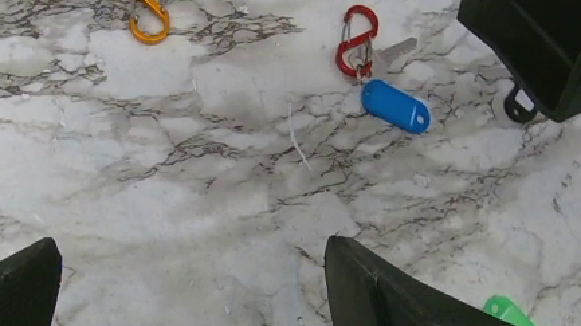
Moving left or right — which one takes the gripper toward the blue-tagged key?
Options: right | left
right
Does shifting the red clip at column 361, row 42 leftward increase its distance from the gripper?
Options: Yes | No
No
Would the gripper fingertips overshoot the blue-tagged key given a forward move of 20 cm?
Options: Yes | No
Yes
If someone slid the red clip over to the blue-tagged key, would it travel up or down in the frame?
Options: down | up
down
